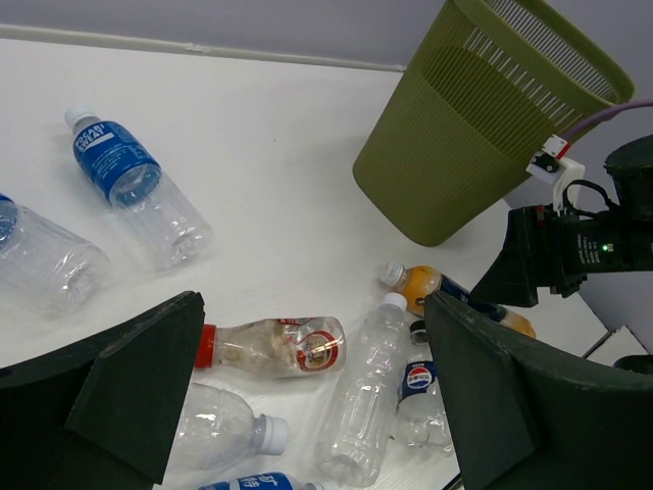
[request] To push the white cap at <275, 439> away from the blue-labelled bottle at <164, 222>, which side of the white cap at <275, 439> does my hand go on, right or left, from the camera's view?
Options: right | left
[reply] left
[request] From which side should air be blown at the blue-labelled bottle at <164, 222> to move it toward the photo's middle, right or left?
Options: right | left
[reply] left
